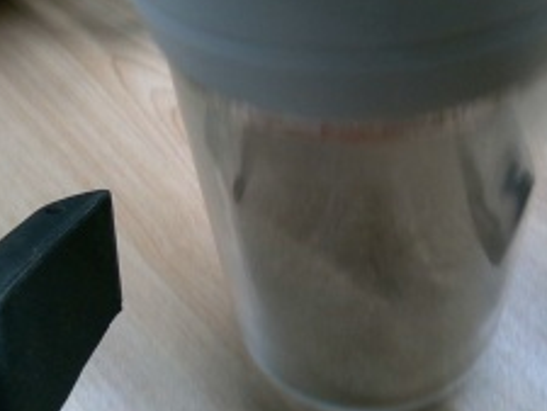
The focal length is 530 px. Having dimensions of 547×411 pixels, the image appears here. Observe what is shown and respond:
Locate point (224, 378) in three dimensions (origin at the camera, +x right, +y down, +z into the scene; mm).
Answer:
(-11, 40, 125)

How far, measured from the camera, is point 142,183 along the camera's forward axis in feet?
0.510

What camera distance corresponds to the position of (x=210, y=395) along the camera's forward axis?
0.405ft

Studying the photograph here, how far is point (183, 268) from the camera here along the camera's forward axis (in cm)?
14.1

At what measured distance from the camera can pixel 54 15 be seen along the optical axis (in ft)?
0.657

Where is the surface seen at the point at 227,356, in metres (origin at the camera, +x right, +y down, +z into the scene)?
(-0.011, 0.036, 0.128)

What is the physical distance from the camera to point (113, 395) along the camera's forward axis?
4.92 inches

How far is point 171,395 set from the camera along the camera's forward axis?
12.4 centimetres

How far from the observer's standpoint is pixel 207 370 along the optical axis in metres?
0.126

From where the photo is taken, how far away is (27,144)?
0.539ft
